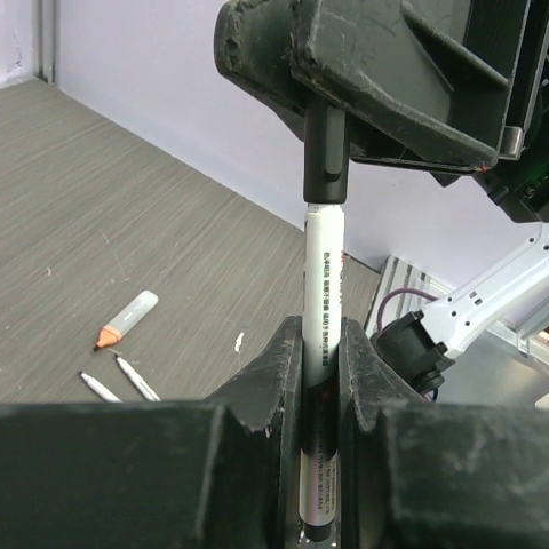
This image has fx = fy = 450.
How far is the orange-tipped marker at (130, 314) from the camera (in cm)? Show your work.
Real size ≈ 9.9 cm
Edges: (95, 350), (153, 292)
Size in the image = √((153 − 95)² + (350 − 292)²) = 82 px
Depth = focal length × real size ÷ size in the image = 450 × 9.9 ÷ 82 = 54.3 cm
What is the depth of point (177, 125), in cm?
81.2
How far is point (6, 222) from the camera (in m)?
0.565
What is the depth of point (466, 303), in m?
0.502
